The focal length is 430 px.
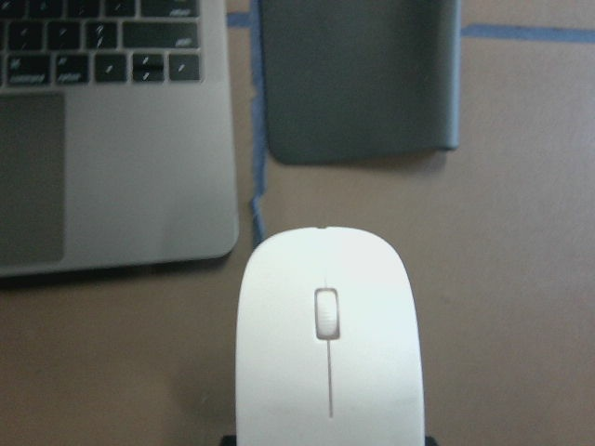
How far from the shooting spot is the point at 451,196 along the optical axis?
0.834ft

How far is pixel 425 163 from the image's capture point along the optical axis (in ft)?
0.839

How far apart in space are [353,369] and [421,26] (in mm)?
217

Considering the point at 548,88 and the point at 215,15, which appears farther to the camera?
the point at 548,88

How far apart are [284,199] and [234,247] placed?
0.038m

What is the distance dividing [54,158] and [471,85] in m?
0.244

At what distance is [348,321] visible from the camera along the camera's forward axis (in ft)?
0.382

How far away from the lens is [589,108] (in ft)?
0.922

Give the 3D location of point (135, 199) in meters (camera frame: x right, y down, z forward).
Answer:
(-0.084, -0.014, 0.223)

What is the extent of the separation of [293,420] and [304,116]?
0.178 m

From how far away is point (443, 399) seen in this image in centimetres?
23.4

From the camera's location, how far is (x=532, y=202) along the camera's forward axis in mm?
262

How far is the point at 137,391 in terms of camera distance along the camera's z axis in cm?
21.2

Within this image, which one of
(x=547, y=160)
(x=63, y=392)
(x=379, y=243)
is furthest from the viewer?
(x=547, y=160)

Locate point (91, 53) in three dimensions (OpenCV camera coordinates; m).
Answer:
(-0.110, -0.092, 0.231)

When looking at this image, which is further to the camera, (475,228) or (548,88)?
(548,88)

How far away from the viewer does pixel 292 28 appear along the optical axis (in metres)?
0.256

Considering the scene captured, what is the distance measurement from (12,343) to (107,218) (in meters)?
0.074

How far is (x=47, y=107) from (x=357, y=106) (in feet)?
0.548

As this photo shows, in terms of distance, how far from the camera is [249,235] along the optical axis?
233 mm

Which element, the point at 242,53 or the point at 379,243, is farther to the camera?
the point at 242,53

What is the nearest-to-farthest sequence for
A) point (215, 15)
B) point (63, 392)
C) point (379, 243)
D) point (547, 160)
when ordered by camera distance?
point (379, 243) → point (63, 392) → point (215, 15) → point (547, 160)

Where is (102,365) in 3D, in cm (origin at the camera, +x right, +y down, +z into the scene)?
(-9.6, 6.9, 21.2)
